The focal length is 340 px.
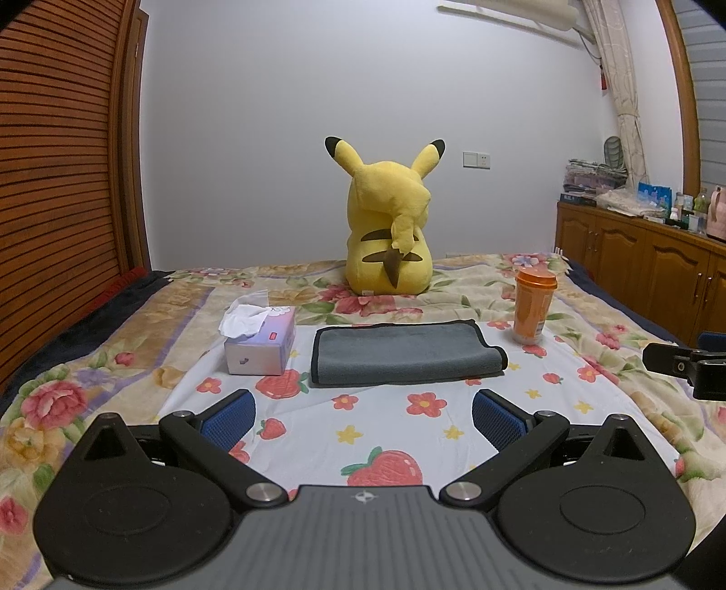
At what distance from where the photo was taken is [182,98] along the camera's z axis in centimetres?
142.3

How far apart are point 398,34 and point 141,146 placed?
1.635 m

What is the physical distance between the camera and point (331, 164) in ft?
5.544

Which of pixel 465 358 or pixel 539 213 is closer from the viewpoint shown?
pixel 465 358

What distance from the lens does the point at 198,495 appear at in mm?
53

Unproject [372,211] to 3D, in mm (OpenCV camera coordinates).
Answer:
(15, -261, 836)

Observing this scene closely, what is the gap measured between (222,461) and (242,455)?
1.028 ft

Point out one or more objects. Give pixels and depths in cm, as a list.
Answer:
- wooden cabinet (635, 254): 121.4 cm

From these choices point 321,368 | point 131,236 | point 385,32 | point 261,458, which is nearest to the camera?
point 261,458

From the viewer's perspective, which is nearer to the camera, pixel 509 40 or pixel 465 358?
pixel 465 358

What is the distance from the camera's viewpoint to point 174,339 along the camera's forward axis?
2.014 feet

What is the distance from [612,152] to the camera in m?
1.586

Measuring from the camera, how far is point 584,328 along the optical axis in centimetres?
68.3

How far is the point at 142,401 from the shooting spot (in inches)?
16.62

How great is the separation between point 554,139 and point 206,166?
2.099 meters

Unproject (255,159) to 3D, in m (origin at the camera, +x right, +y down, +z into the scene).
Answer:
(-0.610, -0.840, 1.635)

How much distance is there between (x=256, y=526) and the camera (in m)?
0.048

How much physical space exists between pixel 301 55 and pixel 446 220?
1.279m
